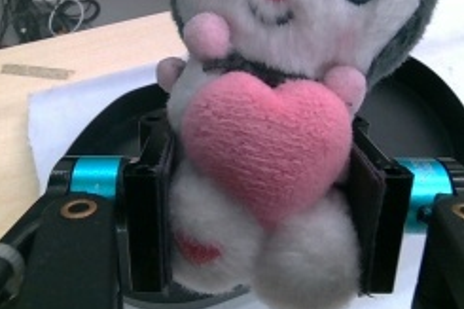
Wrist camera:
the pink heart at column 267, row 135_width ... 3.2 centimeters
